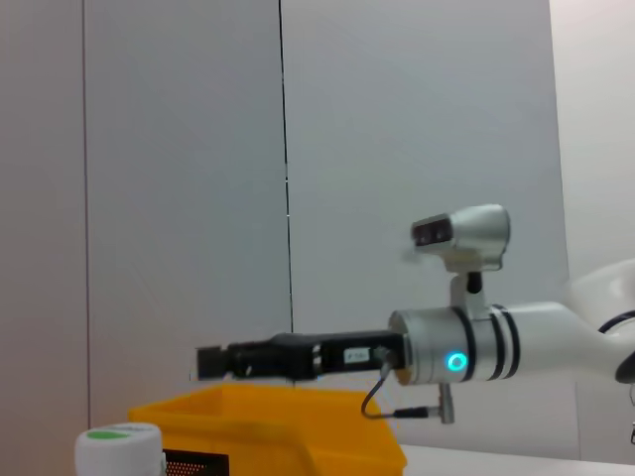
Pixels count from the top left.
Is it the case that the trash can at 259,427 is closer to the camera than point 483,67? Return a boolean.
true
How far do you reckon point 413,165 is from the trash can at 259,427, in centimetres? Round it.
51 cm
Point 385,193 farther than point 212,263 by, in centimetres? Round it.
12 cm
